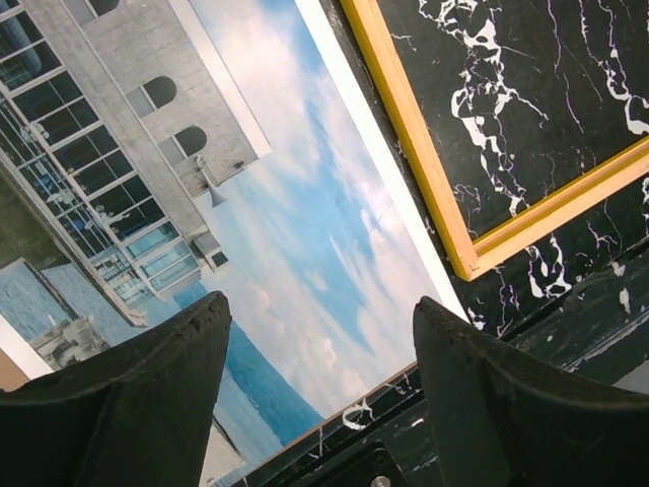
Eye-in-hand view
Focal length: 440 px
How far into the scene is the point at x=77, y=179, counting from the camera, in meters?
0.278m
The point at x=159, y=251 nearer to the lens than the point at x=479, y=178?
yes
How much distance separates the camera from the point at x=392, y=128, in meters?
0.327m
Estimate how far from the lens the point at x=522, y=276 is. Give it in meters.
0.390m
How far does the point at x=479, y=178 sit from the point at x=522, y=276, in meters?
0.103m
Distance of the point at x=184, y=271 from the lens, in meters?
0.308m
